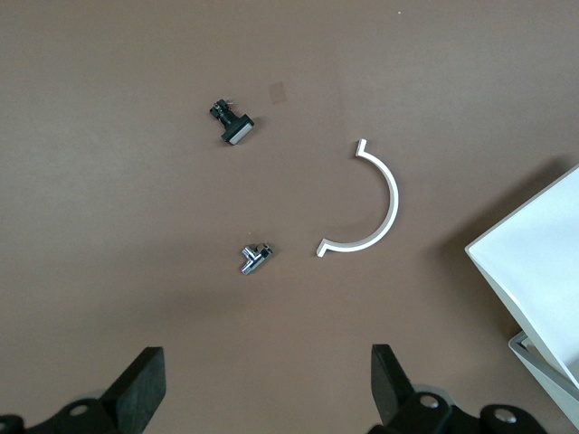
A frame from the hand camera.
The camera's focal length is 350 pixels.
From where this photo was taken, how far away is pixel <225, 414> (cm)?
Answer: 62.4
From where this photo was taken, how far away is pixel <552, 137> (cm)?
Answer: 54.1
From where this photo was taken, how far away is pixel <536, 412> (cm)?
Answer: 61.4
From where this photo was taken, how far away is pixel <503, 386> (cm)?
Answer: 60.8
